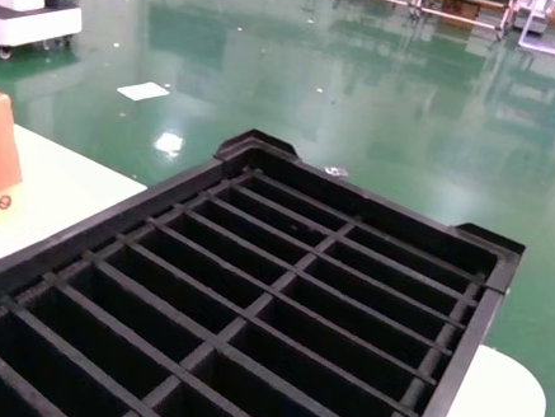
Relative to the camera, point (379, 262) sits at a depth of 49.2 centimeters.
Relative to the camera, the container seen at (271, 285) sits at a depth of 46.4 centimeters.
From the camera's viewpoint, the closer of point (382, 399) and point (520, 150) is point (382, 399).
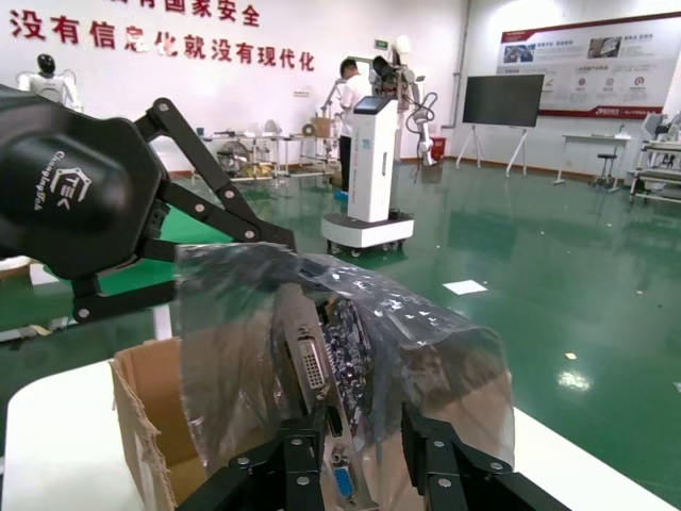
Relative to the camera, the graphics card seen at (331, 363) sits at a depth of 17.3 centimeters.
Relative to the camera, point (448, 112) sits at a depth of 712.4 centimeters.
From the camera's viewpoint, the closer of point (183, 86) and point (12, 221) is point (12, 221).
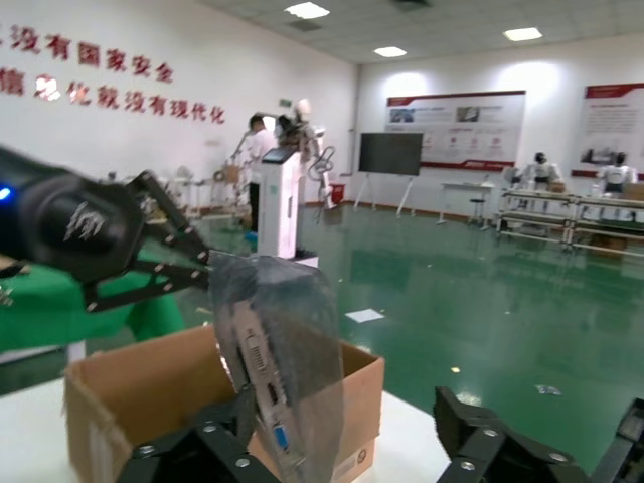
Relative to the camera, point (413, 42) sits at a depth of 615.8 centimeters.
Relative to the camera, point (411, 130) sits at a depth of 694.0 centimeters.
From the camera's viewpoint, the closer of point (168, 119) and point (64, 17) is point (64, 17).
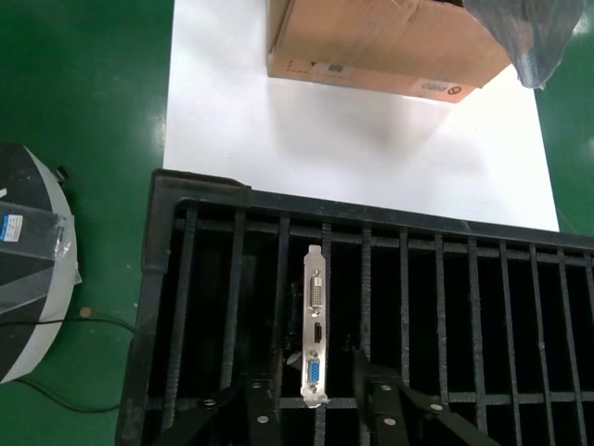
Relative to the camera, the blue port seen at (315, 372) sits at a depth of 27.3 centimeters.
Relative to the camera, point (98, 223) sits at a depth of 100.6 centimeters.
From the camera's viewpoint, the closer of point (515, 102) and point (100, 75) is point (515, 102).
